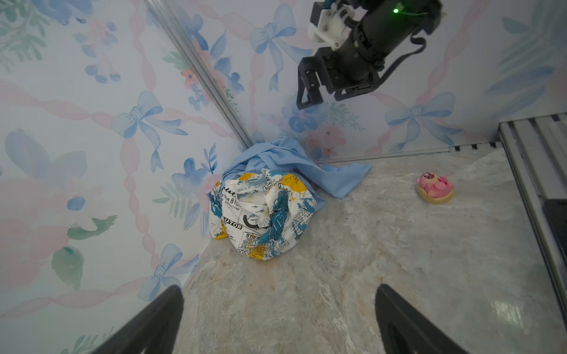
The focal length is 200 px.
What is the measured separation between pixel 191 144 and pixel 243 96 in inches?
9.17

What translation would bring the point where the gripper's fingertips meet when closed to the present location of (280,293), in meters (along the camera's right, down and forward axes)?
(0.002, 0.179, 0.335)

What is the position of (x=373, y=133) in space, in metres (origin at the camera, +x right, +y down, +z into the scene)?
(0.279, -0.128, 0.592)

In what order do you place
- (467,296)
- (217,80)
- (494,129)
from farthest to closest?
(217,80)
(494,129)
(467,296)

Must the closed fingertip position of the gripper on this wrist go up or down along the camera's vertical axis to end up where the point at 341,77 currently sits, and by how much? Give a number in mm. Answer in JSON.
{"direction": "up", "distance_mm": 195}

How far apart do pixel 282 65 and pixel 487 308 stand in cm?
61.2

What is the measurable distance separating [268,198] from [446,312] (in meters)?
0.327

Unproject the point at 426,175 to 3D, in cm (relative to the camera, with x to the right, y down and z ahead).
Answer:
(30.5, -0.7, 41.4)

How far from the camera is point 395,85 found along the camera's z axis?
483 mm

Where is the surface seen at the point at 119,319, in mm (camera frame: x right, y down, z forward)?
(-392, 320, 484)

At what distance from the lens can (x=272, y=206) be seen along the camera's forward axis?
410 millimetres

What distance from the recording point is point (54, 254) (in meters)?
0.401

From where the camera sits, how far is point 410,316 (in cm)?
7.2

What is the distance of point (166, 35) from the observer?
1.889 feet

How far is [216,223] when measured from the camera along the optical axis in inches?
26.26

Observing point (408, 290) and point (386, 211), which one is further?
point (386, 211)

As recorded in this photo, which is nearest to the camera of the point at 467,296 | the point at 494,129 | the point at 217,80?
the point at 467,296

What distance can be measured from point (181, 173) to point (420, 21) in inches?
24.83

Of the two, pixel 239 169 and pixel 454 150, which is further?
pixel 239 169

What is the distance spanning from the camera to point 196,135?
66.3 centimetres

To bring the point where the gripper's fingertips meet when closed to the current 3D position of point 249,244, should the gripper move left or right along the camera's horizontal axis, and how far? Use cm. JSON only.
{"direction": "left", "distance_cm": 7.5}

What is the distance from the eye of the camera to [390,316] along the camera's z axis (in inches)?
3.20

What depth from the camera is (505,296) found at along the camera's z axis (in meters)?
0.277

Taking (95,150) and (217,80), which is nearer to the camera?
(95,150)

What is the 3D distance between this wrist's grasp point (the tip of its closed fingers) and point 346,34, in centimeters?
33.5

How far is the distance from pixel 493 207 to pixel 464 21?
324 millimetres
